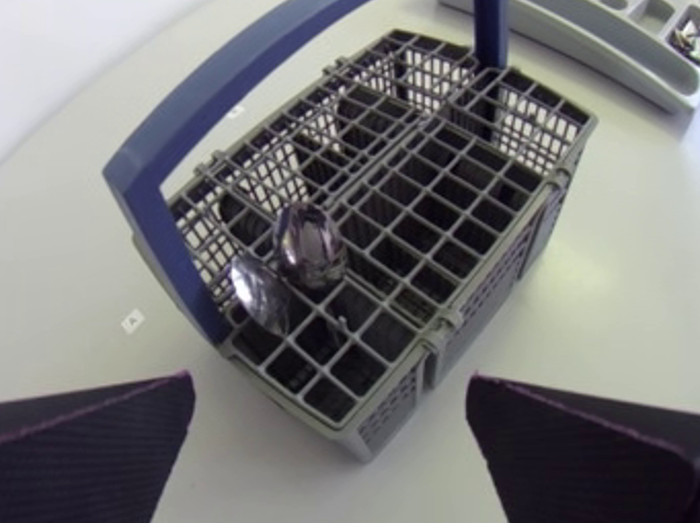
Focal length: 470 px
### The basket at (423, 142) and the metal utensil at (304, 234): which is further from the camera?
Of the basket at (423, 142) and the metal utensil at (304, 234), the more remote from the camera is the basket.

